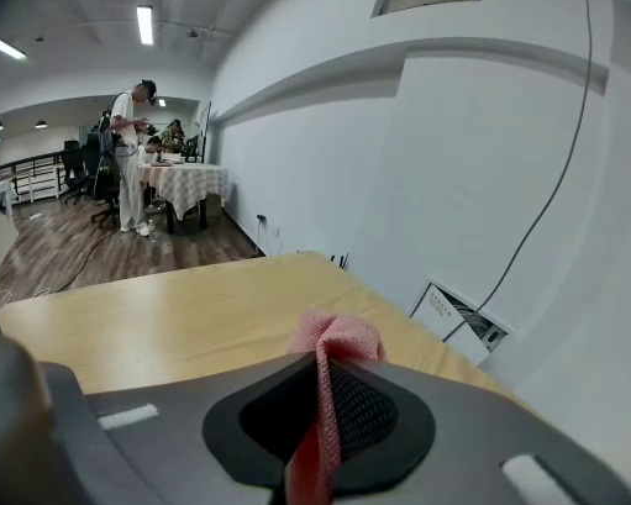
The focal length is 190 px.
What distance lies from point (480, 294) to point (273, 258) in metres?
0.57

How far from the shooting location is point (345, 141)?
2.881 ft

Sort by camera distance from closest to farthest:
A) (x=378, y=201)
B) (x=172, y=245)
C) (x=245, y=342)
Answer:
(x=245, y=342), (x=378, y=201), (x=172, y=245)

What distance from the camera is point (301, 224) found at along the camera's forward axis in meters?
1.24

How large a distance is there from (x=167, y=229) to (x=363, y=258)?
7.743ft

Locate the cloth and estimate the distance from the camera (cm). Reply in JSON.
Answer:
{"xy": [337, 337], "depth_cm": 10.2}

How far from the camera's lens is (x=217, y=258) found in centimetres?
169.6

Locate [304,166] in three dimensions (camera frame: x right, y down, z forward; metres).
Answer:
(-0.075, -0.561, 1.152)

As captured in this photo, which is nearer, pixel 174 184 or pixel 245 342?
pixel 245 342

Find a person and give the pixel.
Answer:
[133, 154]

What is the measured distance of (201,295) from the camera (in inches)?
8.90

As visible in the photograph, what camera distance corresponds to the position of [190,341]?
0.540ft

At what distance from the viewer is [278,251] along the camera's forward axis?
1.53 meters

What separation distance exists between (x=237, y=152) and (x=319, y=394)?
103.07 inches

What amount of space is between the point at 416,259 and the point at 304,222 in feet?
2.59

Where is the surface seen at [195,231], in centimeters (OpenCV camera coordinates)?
(-146.0, -26.3, 206.7)

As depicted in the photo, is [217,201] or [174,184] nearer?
[174,184]

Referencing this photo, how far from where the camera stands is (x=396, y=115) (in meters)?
0.55

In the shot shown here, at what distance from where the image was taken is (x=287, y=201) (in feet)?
4.43
